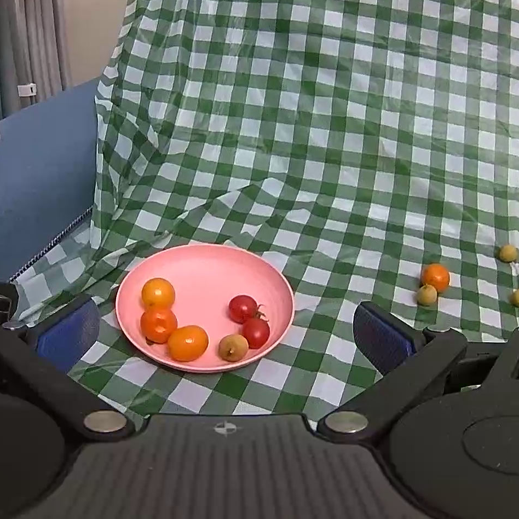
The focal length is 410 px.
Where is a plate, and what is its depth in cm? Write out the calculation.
Location: (205, 276)
Opposite edges: (115, 308), (293, 308)
Size in pixels = 293 − 115 = 178 px
Actual size ≈ 19.7 cm
Depth = focal length × actual size ÷ size in pixels = 410 × 19.7 ÷ 178 = 45.4 cm
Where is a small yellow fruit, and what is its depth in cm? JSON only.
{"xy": [427, 295], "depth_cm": 45.7}
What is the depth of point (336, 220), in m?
0.619
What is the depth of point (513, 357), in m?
0.067
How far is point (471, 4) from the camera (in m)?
0.598
